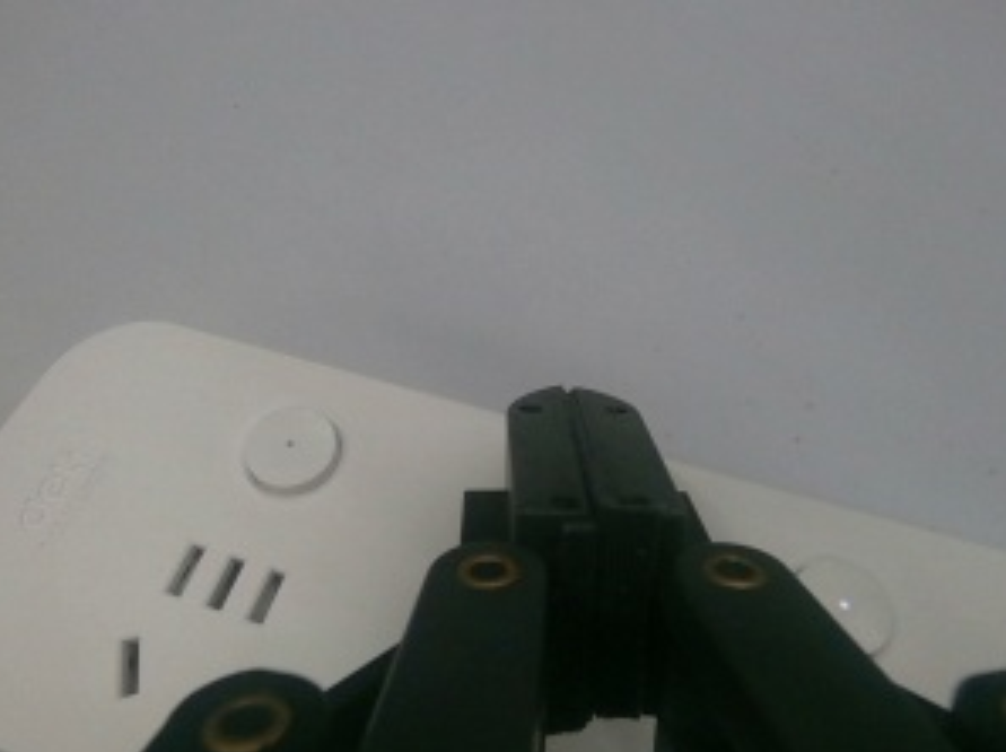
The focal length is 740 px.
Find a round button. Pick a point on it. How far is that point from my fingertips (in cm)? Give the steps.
Where the fingertips would meet: at (545, 449), depth ≈ 11.2 cm
Round button: at (289, 448), depth ≈ 11.3 cm
Forward = object depth − fingertip depth = 11.3 − 11.2 = 0.1 cm
Right of the fingertips ≈ -3.9 cm
Down from the fingertips ≈ 0.0 cm
Distance = √(forward² + right² + down²) = √(0.1² + (-3.9)² + 0.0²) = 3.9 cm
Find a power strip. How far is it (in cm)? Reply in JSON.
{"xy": [106, 543], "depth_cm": 10.6}
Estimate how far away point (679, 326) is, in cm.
16.8
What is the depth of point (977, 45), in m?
0.23
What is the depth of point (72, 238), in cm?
17.9
